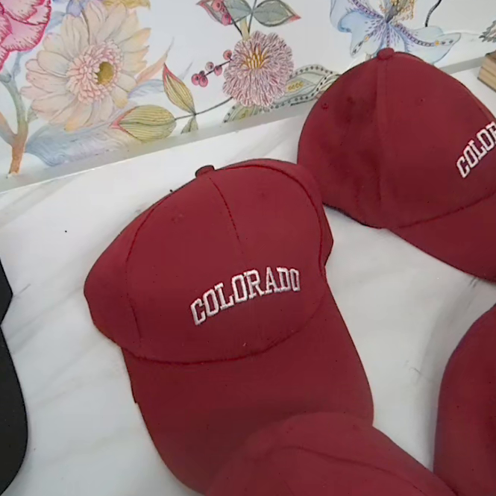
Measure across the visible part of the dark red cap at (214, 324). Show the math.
Physical span ≈ 15.6 cm
Edge pixels: (125, 362), (324, 278)
Span in the image = √((324 - 125)² + (362 - 278)²) = 216 px
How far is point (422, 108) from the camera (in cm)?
42.3
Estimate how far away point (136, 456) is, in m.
0.329
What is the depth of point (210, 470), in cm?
30.6
